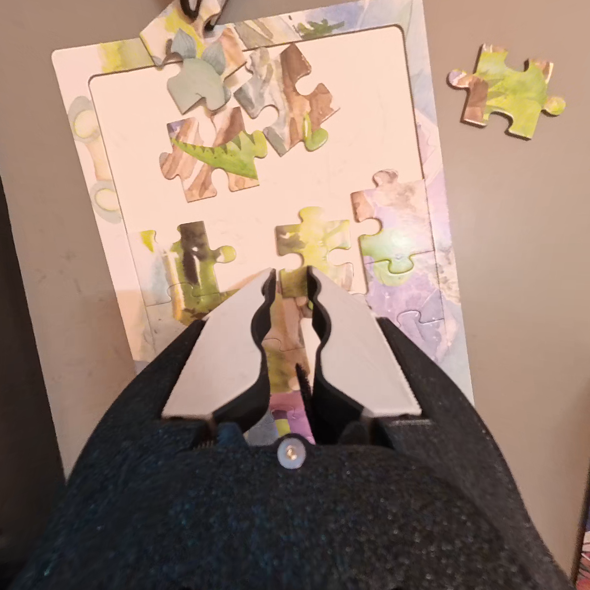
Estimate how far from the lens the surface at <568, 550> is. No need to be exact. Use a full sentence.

From the viewpoint of this photo, the surface at <568, 550> is 19 cm away.

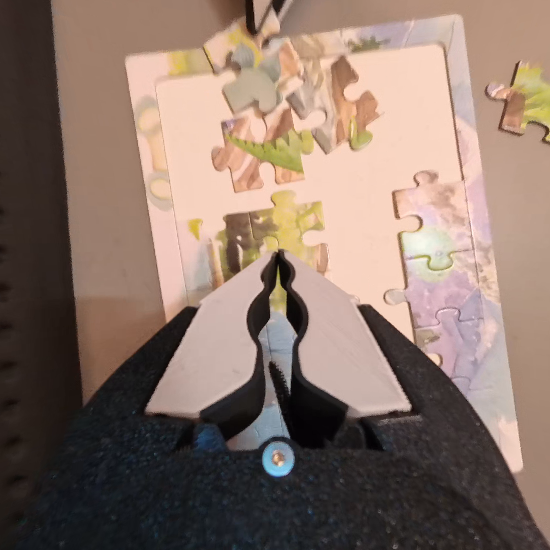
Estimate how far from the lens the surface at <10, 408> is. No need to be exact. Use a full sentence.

From the viewpoint of this photo, the surface at <10, 408> is 16 cm away.

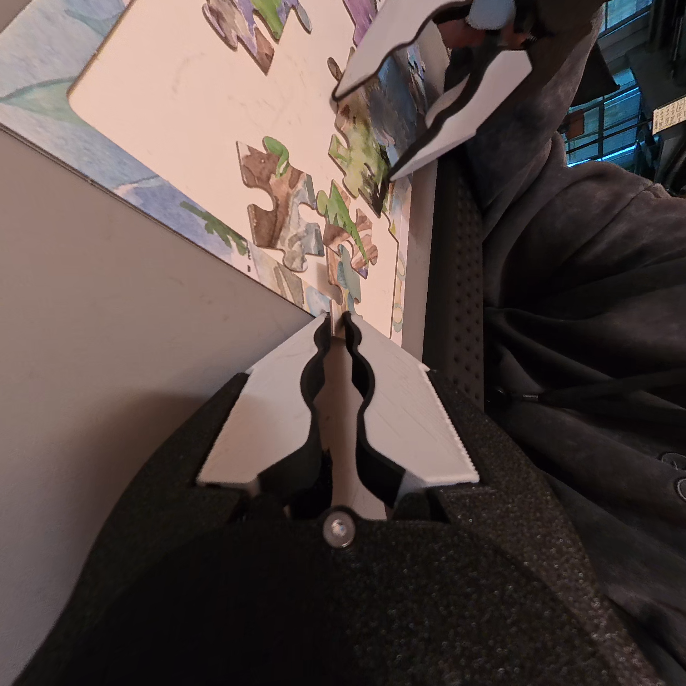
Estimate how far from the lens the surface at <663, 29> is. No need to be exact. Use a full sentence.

From the viewpoint of this photo, the surface at <663, 29> is 424 cm away.

